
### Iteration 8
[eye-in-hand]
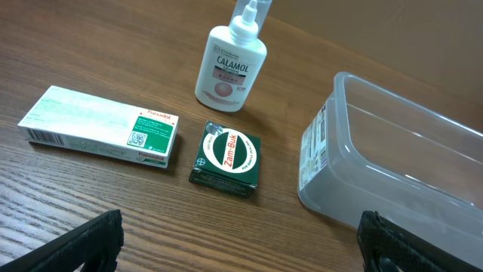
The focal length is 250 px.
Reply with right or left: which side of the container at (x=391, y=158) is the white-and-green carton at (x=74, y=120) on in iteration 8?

Left

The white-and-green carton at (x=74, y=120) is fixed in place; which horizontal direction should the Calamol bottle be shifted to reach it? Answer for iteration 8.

Left


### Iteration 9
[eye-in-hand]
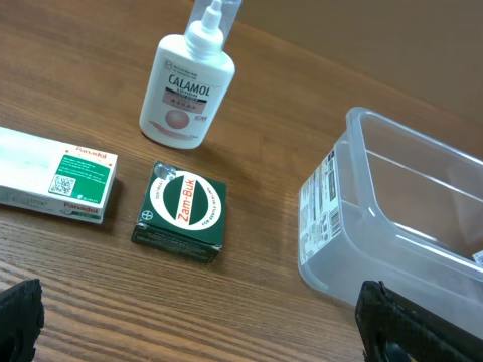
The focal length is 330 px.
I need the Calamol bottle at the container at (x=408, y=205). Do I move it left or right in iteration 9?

Right

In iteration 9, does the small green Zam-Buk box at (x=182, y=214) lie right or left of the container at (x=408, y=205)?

Left

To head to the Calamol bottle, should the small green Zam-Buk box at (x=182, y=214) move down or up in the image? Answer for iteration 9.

Up

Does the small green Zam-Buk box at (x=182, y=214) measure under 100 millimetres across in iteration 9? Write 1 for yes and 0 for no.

1

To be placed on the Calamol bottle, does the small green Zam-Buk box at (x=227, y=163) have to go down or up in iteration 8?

Up

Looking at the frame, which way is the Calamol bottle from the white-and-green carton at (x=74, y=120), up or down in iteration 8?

Up

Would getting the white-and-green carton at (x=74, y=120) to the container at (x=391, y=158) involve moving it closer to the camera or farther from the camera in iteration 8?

Farther

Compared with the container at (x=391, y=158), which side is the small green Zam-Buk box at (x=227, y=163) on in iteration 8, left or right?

Left

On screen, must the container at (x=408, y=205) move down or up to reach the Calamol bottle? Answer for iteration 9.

Up

